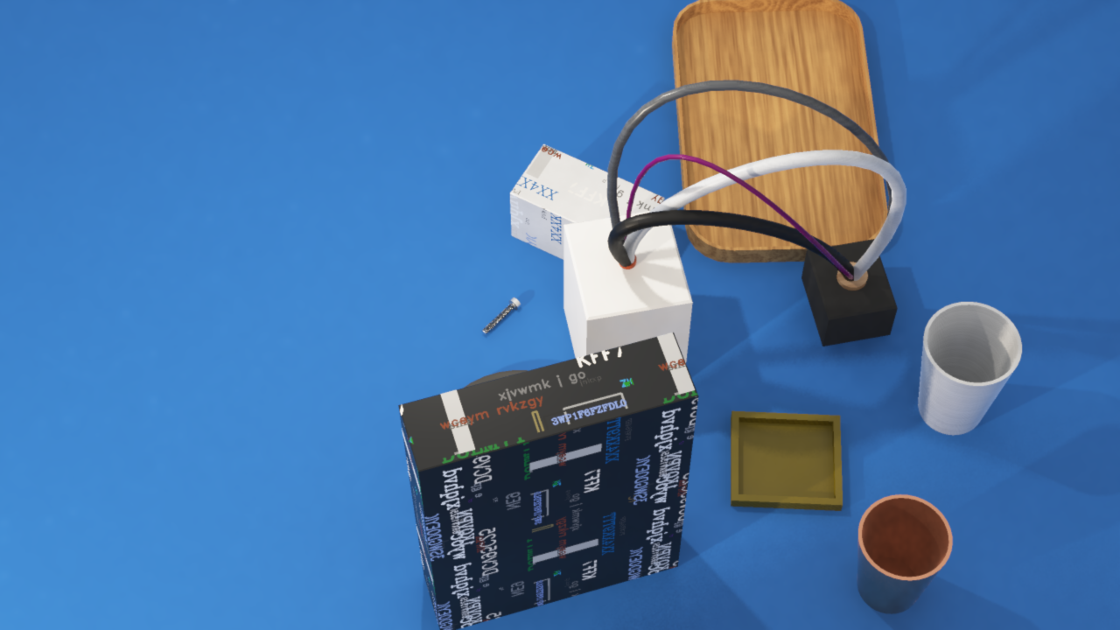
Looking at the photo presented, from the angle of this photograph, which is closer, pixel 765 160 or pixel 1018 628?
pixel 765 160

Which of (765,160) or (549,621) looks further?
(549,621)

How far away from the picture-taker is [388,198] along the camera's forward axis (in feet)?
6.172

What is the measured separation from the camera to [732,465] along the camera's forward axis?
1.719m

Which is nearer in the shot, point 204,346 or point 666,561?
point 666,561

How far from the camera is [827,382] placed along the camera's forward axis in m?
1.775

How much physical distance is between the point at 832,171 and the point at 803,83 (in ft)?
0.355

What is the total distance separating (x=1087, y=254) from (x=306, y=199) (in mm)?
741

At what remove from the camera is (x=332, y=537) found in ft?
5.566

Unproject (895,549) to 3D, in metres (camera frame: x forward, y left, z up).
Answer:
(1.670, -0.285, -0.199)

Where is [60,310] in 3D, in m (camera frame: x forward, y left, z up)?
(1.817, 0.461, 0.004)

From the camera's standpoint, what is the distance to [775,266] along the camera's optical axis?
1.840 meters

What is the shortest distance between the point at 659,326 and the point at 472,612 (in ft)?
0.946

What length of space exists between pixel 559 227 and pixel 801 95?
326 millimetres

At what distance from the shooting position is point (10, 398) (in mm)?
1768

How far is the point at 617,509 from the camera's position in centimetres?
154.6

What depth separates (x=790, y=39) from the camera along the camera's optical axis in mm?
1977
